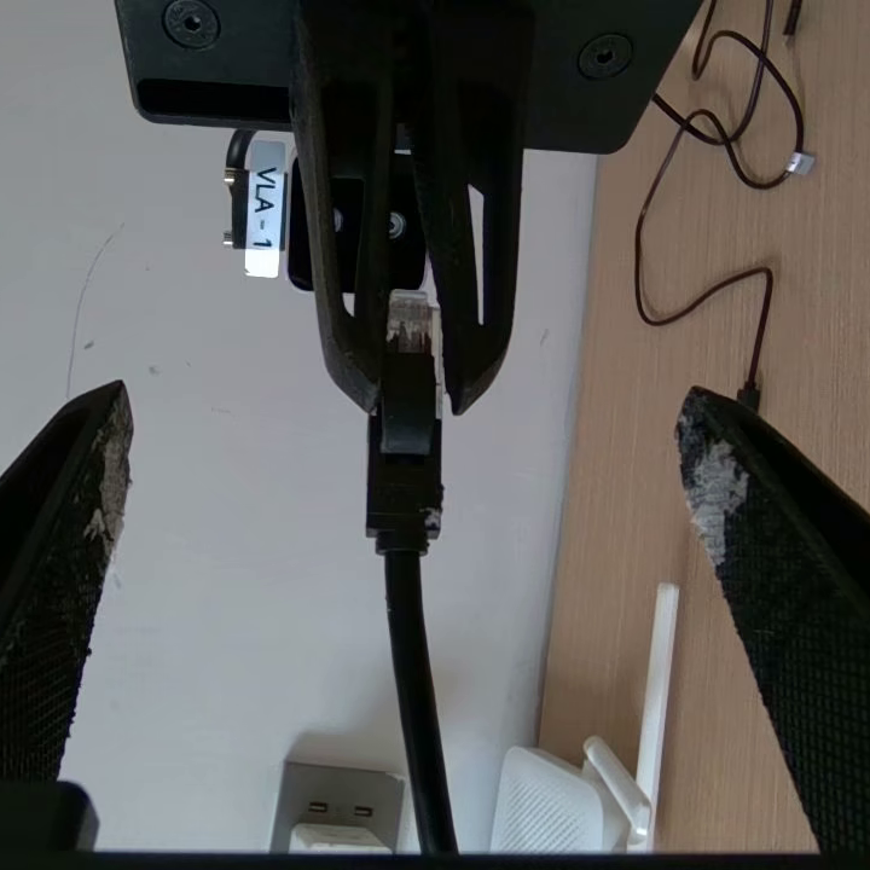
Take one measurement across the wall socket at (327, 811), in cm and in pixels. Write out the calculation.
True size ≈ 8.6 cm
Opposite edges: (276, 806), (400, 820)
Size in the image = sqrt((400 - 276)^2 + (820 - 806)^2) = 125 px
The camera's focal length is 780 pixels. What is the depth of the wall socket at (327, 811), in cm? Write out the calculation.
Distance = focal length * true size / size in the image = 780 * 8.6 / 125 = 53.7 cm
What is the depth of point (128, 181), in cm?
58.3
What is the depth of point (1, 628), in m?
0.074
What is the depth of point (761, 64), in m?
0.490
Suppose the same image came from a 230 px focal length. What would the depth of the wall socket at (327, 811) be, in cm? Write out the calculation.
Distance = focal length * true size / size in the image = 230 * 8.6 / 125 = 15.8 cm
